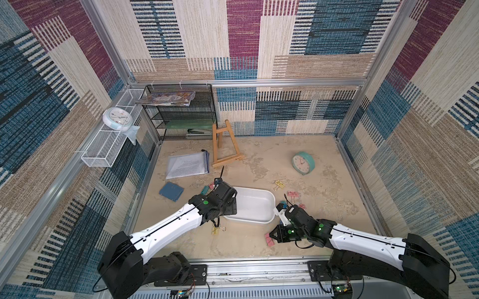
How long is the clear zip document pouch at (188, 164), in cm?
24.7
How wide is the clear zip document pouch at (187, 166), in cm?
14.1
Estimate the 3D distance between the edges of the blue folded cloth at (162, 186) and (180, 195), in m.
0.111
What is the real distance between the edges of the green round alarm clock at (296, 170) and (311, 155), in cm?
12.9
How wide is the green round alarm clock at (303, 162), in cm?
11.9
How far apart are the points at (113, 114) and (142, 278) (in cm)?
62.2
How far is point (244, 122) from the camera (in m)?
1.182
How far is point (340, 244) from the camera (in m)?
0.554
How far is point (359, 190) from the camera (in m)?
1.008
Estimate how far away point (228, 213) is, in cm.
73.3
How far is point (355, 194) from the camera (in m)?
0.978
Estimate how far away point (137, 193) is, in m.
1.016
